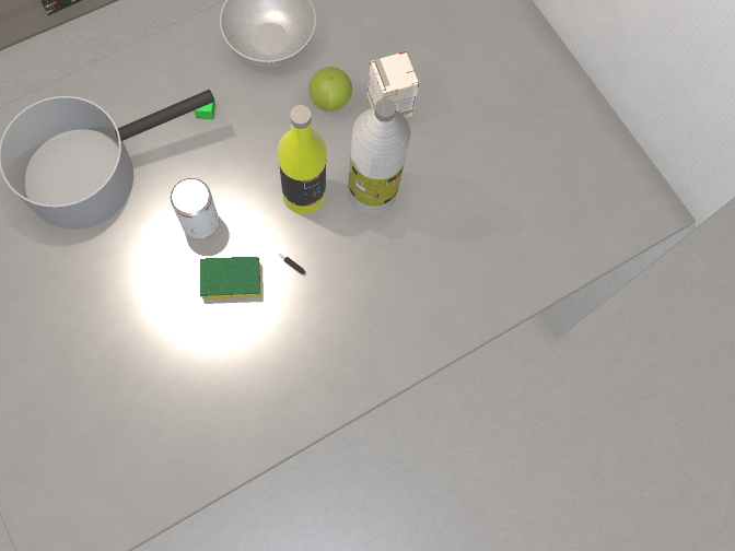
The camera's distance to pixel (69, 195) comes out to 146 centimeters.
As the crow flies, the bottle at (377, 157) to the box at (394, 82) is 23 centimeters.
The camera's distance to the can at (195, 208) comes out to 134 centimeters.
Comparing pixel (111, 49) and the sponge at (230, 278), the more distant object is pixel (111, 49).
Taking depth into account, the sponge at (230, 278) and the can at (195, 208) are 14 centimeters apart.
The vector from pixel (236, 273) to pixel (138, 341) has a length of 20 centimeters.
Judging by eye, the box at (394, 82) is 143 centimeters from the camera.
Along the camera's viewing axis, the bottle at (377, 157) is 126 centimeters out.
